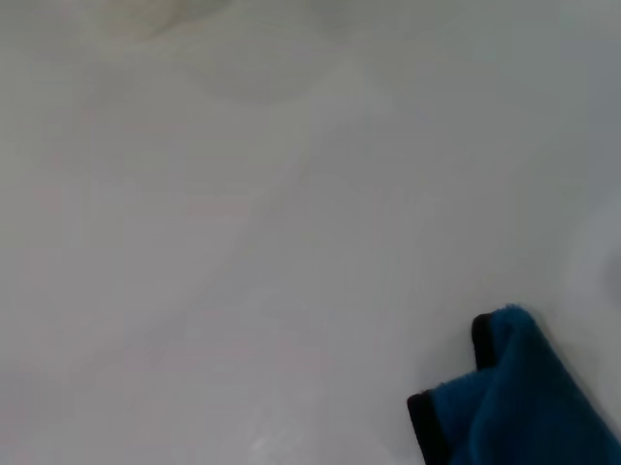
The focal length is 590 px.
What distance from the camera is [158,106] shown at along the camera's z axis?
0.896ft

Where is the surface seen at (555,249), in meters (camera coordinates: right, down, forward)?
(0.091, 0.006, 0.226)

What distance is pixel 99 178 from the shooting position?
27.1 centimetres

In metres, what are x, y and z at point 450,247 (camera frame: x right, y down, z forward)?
(0.053, 0.005, 0.234)

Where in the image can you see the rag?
(524, 397)

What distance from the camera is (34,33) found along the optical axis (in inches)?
11.67

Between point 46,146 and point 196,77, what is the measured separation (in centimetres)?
8.0

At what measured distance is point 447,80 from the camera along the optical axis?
0.25 m

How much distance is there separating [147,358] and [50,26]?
0.17 meters

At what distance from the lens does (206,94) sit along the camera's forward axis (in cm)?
27.0

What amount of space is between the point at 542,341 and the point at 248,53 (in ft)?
0.57

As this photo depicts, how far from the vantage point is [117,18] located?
0.944 ft

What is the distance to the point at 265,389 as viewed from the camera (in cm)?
23.6

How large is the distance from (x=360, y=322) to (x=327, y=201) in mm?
52

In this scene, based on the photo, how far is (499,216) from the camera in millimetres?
233
